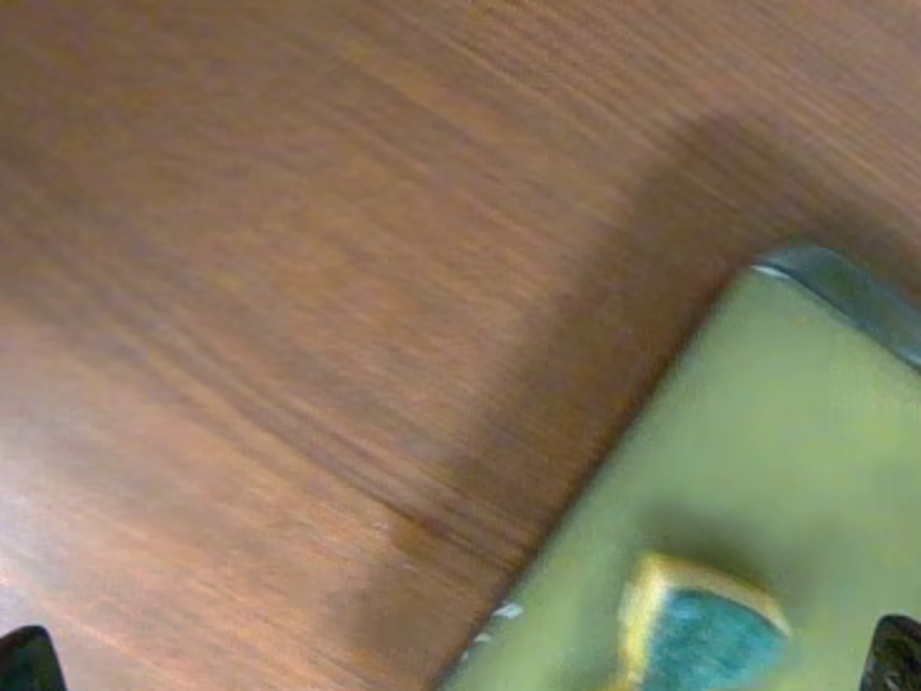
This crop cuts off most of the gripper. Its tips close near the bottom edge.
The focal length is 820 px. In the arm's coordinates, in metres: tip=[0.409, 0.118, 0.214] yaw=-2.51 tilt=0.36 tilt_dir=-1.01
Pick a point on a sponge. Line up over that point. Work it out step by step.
Sponge: pixel (704, 624)
Going straight down, the gripper lands at: (453, 412)
Error right in the image ~ 0.092 m
Error up in the image ~ -0.074 m
Image right, in the arm's axes = (cos(yaw), sin(yaw)) = (cos(-2.51), sin(-2.51)) = (-0.807, -0.590)
Image up, in the arm's axes = (-sin(yaw), cos(yaw)) = (0.590, -0.807)
Move = error right * image right + error up * image up = 0.092 * (-0.807, -0.590) + (-0.074) * (0.590, -0.807) = (-0.118, 0.005) m
Target = tip + move = (0.409, 0.118) + (-0.118, 0.005) = (0.291, 0.123) m
Distance to move = sqrt((-0.118)**2 + 0.005**2) = 0.118 m
Lined up before moving (within 0.02 m)? 0.118 >= 0.02, so no
